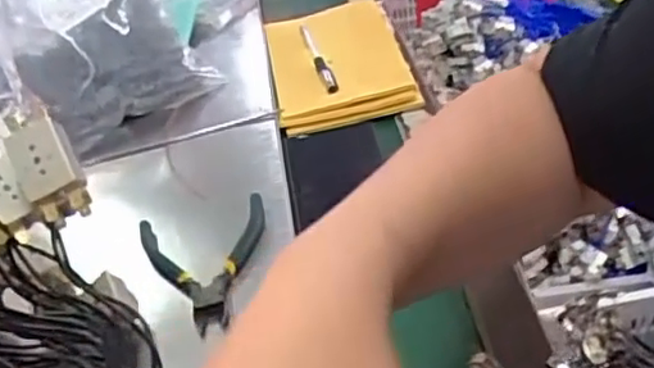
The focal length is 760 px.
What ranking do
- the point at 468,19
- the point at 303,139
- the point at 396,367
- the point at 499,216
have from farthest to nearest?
the point at 468,19, the point at 303,139, the point at 499,216, the point at 396,367

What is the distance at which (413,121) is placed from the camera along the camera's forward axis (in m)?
0.674

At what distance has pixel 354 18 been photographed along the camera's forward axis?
0.907 metres

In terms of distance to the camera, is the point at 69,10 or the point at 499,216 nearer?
the point at 499,216

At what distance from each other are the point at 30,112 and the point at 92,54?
0.246 feet

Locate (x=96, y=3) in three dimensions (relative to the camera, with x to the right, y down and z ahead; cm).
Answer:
(-21.6, -16.9, 72.8)

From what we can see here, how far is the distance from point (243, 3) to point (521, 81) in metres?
0.551

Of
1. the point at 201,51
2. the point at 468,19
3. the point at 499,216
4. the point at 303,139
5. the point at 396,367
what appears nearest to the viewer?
the point at 396,367

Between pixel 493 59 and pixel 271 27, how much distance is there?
66.2cm

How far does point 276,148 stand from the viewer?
644 millimetres

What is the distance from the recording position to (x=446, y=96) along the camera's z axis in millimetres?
1487

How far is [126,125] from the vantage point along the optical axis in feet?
2.310

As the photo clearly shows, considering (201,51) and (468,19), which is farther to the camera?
(468,19)

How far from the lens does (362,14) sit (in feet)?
2.978

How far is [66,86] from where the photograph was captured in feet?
2.242

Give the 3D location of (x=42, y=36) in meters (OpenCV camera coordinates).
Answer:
(-0.287, -0.149, 0.786)

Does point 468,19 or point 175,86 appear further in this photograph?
point 468,19

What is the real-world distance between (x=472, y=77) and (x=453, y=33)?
3.41 inches

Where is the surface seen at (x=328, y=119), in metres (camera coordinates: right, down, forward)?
(0.002, -0.058, 0.689)

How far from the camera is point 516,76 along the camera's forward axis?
0.421 meters

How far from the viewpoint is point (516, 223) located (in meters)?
0.382

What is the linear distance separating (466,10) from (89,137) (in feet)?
2.965

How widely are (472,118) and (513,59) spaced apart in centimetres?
107.5
